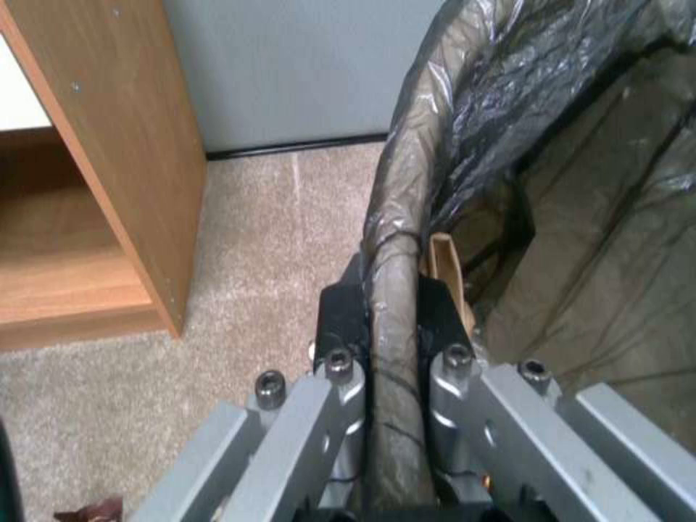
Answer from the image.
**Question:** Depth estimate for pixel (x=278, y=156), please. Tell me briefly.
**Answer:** Roughly 732mm from the viewpoint.

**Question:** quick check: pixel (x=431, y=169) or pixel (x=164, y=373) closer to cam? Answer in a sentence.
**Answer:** Pixel (x=431, y=169) is closer.

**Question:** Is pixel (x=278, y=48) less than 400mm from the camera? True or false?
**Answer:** false

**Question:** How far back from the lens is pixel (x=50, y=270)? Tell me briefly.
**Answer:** Somewhere near 531mm.

